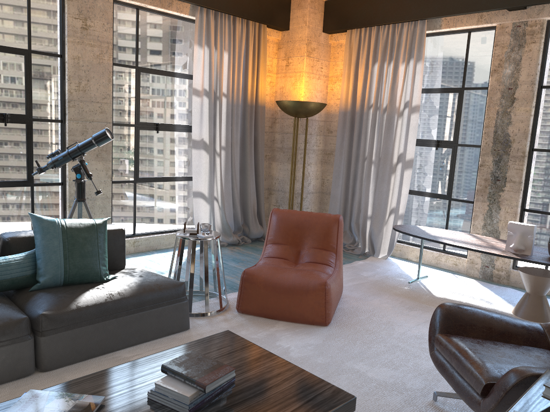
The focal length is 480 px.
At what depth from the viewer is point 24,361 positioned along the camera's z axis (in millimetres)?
2663

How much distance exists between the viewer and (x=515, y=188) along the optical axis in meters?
4.93

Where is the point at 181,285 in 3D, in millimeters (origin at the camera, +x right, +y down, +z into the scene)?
(-666, 567, 3385)

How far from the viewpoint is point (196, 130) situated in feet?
18.5

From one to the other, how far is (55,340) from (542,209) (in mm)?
4561

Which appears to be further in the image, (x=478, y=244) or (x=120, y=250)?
(x=478, y=244)

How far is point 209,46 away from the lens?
5558 millimetres

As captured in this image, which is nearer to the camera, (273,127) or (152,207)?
(152,207)

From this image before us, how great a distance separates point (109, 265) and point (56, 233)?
53cm

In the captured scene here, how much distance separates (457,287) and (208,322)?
2.66 meters

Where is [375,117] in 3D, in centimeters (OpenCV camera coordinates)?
(123, -109, 583)

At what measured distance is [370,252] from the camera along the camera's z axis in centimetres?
583

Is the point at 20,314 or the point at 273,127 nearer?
the point at 20,314

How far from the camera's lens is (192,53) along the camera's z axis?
5661 mm

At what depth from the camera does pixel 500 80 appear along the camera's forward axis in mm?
4961

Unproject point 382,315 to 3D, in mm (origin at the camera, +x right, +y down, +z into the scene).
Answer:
(885, 907, 3934)

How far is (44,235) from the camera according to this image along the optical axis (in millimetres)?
3077

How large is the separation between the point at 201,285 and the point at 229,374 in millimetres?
2194

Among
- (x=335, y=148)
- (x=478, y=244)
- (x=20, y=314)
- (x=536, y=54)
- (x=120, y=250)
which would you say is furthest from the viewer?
(x=335, y=148)

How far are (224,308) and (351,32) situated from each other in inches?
158

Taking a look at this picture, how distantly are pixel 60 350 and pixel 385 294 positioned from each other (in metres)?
2.82

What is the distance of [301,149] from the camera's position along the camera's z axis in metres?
6.39

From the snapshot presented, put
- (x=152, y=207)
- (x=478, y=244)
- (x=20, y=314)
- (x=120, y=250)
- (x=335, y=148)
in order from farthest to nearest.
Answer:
1. (x=335, y=148)
2. (x=152, y=207)
3. (x=478, y=244)
4. (x=120, y=250)
5. (x=20, y=314)
